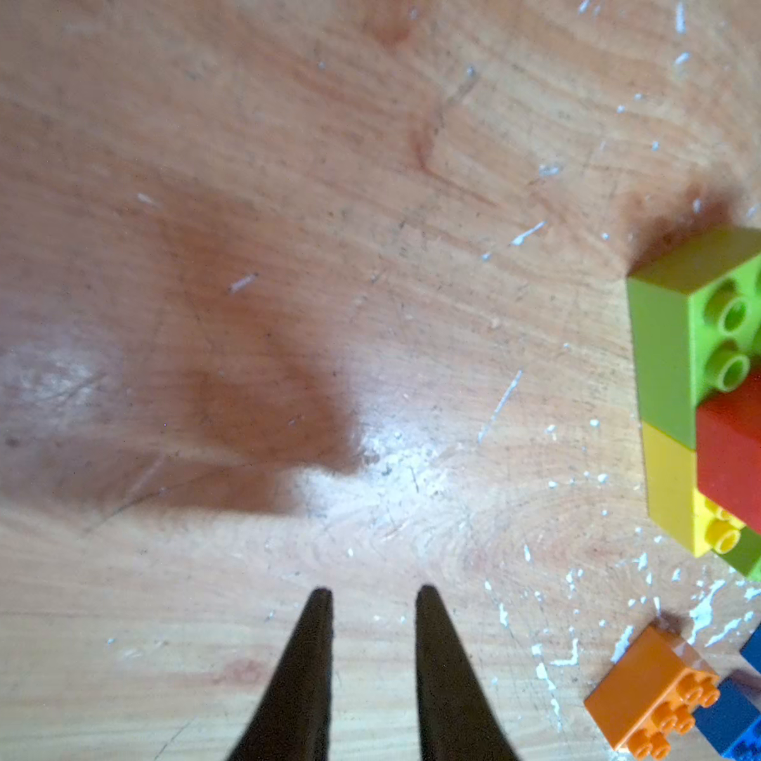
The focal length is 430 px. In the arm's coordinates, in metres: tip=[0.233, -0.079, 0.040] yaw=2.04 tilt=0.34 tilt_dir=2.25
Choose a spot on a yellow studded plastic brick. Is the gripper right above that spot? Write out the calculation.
Yellow studded plastic brick: at (690, 516)
Where the gripper would land: (341, 527)
Error right in the image ≈ 0.115 m
Error up in the image ≈ -0.015 m, after correcting for the viewing angle (in raw pixels, the point is above the landing spot)
Image right, in the arm's axes = (cos(yaw), sin(yaw)) = (cos(2.04), sin(2.04)) = (-0.452, 0.892)
Image up, in the arm's axes = (-sin(yaw), cos(yaw)) = (-0.892, -0.452)
Move = error right × image right + error up × image up = 0.115 × (-0.452, 0.892) + (-0.015) × (-0.892, -0.452) = (-0.039, 0.109) m
Target = tip + move = (0.233, -0.079) + (-0.039, 0.109) = (0.194, 0.030) m
Distance to move = √((-0.039)² + 0.109²) = 0.116 m
Lined up (within 0.02 m)? 0.116 ≥ 0.02, so no
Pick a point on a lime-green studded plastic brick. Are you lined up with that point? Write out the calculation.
Lime-green studded plastic brick: at (711, 299)
Where the gripper would land: (341, 527)
Error right in the image ≈ 0.091 m
Error up in the image ≈ 0.057 m
Image right, in the arm's axes = (cos(yaw), sin(yaw)) = (cos(2.04), sin(2.04)) = (-0.452, 0.892)
Image up, in the arm's axes = (-sin(yaw), cos(yaw)) = (-0.892, -0.452)
Move = error right × image right + error up × image up = 0.091 × (-0.452, 0.892) + 0.057 × (-0.892, -0.452) = (-0.092, 0.055) m
Target = tip + move = (0.233, -0.079) + (-0.092, 0.055) = (0.141, -0.024) m
Distance to move = √((-0.092)² + 0.055²) = 0.107 m
Lined up (within 0.02 m)? 0.107 ≥ 0.02, so no
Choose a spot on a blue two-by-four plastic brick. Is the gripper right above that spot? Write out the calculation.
Blue two-by-four plastic brick: at (744, 725)
Where the gripper would land: (341, 527)
Error right in the image ≈ 0.210 m
Error up in the image ≈ -0.169 m
Image right, in the arm's axes = (cos(yaw), sin(yaw)) = (cos(2.04), sin(2.04)) = (-0.452, 0.892)
Image up, in the arm's axes = (-sin(yaw), cos(yaw)) = (-0.892, -0.452)
Move = error right × image right + error up × image up = 0.210 × (-0.452, 0.892) + (-0.169) × (-0.892, -0.452) = (0.056, 0.264) m
Target = tip + move = (0.233, -0.079) + (0.056, 0.264) = (0.289, 0.185) m
Distance to move = √(0.056² + 0.264²) = 0.270 m
Lined up (within 0.02 m)? 0.270 ≥ 0.02, so no
